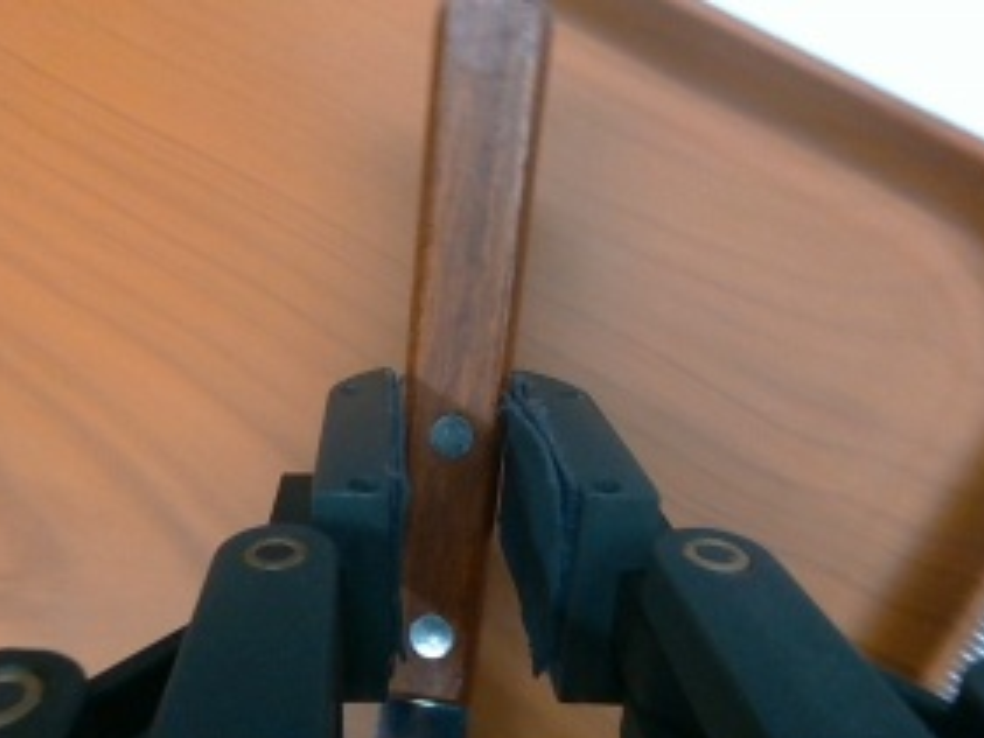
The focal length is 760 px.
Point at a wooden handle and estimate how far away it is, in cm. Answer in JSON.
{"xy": [470, 61], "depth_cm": 8.7}
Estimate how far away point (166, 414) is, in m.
0.14
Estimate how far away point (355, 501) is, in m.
0.08
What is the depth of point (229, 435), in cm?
13.6
